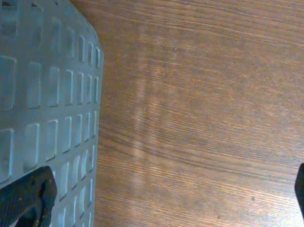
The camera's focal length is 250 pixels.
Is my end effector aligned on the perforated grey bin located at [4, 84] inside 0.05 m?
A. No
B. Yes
A. No
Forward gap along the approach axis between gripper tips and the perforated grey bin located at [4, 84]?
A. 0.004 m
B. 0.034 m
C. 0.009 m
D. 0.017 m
B. 0.034 m
